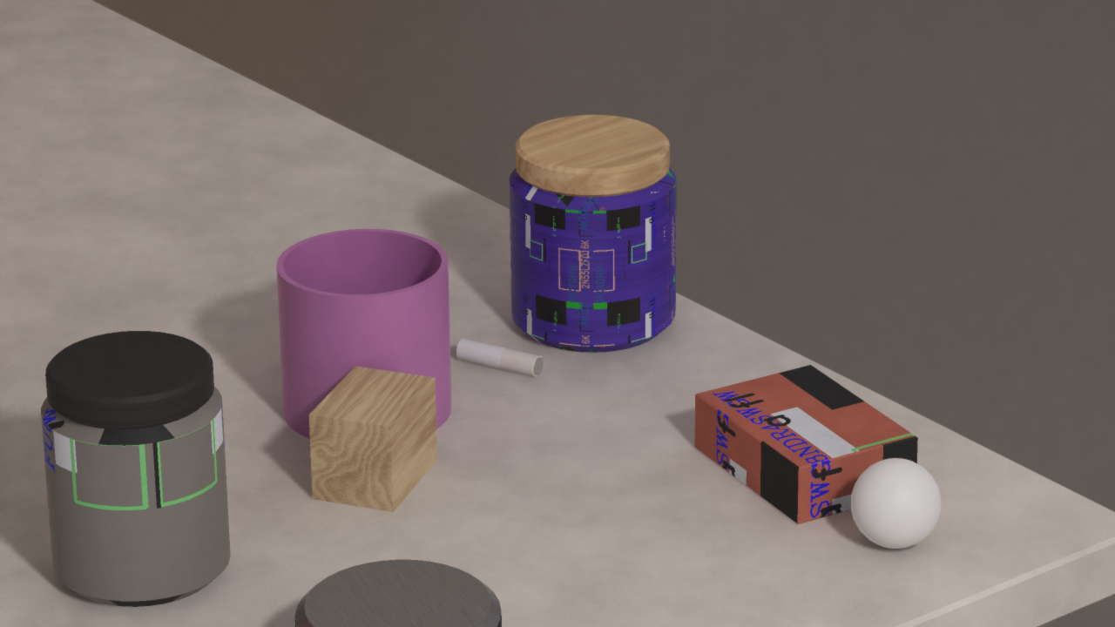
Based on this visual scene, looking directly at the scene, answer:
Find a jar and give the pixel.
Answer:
[592, 233]

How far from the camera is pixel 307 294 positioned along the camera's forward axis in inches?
66.81

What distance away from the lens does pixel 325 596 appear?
1.516 meters

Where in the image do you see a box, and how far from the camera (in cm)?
(797,439), 165.9 cm

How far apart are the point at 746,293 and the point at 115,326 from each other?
1797mm

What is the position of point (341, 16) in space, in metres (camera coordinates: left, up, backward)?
(0.257, 0.353, -4.345)

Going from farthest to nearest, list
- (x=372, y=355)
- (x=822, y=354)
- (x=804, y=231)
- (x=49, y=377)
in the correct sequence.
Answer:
(x=804, y=231) > (x=822, y=354) > (x=372, y=355) > (x=49, y=377)

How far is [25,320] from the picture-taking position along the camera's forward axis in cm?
185.6

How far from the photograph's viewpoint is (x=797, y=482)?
1.636 m

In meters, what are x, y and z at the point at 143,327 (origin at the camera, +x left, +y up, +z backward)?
(0.209, -0.007, -1.847)

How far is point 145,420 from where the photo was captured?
154.3 cm

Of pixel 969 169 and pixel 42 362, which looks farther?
pixel 969 169

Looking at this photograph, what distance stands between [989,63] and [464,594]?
108.02 inches

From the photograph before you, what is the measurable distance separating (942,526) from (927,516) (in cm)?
3.9

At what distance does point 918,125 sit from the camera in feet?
13.130

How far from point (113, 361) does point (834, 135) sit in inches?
97.08

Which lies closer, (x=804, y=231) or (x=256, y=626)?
(x=256, y=626)

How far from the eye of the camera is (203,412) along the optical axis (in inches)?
61.55

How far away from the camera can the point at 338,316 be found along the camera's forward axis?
1694 millimetres
